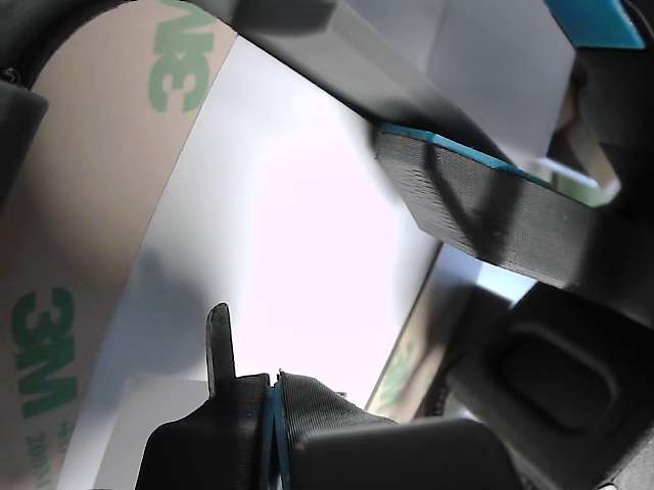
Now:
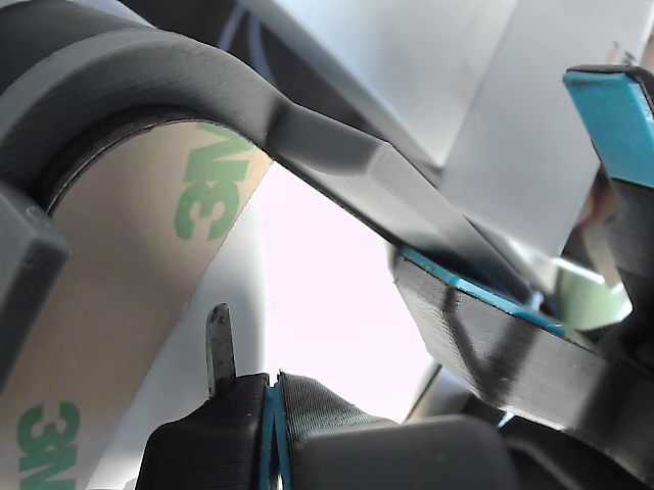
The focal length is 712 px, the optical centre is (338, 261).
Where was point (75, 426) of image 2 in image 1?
[69, 315]
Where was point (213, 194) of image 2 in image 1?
[183, 66]
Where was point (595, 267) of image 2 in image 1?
[585, 170]
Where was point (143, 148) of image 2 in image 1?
[113, 24]
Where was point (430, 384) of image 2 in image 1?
[429, 273]
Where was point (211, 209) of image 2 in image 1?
[182, 81]
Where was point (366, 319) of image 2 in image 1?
[352, 198]
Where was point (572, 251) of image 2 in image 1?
[560, 156]
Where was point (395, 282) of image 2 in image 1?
[376, 157]
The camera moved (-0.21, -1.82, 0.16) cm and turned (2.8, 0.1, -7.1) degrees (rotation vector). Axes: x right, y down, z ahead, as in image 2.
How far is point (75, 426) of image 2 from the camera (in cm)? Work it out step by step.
Match in image 1: (69, 315)
Lens distortion: too large to triangulate
Depth by eye ~ 10.3 cm
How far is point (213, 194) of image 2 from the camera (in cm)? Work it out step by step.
Match in image 1: (183, 66)
Lens distortion: too large to triangulate
Depth by eye ~ 10.5 cm
